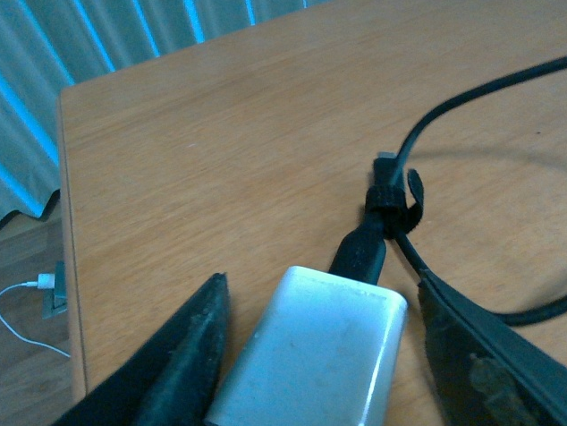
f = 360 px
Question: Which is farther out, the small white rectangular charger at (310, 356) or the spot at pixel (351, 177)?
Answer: spot at pixel (351, 177)

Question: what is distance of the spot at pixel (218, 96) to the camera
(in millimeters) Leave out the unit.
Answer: 279

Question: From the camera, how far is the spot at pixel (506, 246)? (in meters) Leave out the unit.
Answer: 0.133

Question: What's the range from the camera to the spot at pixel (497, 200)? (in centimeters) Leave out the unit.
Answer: 15.0

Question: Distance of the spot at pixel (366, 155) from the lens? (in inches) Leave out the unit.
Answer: 7.3

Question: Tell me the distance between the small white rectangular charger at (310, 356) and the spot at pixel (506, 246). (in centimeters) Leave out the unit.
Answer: 9.2

